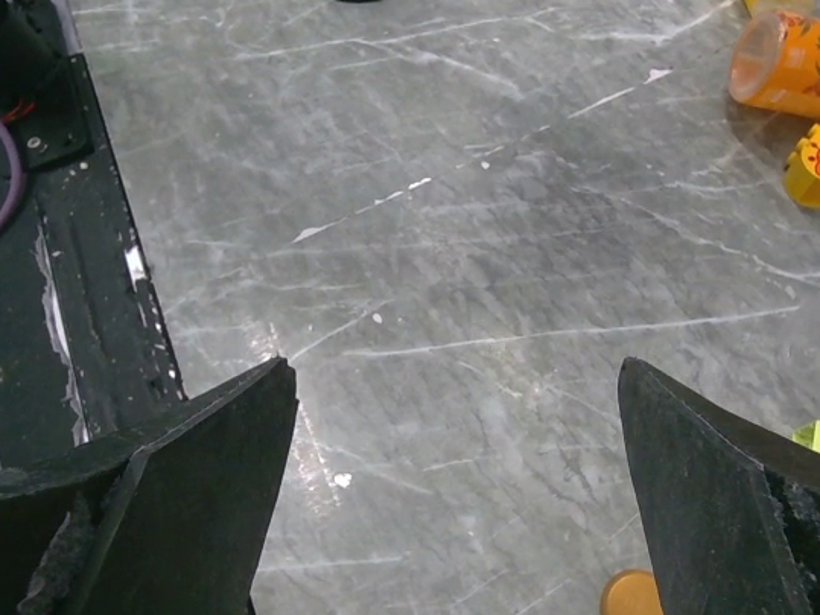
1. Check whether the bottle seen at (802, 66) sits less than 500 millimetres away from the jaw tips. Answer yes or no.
Yes.
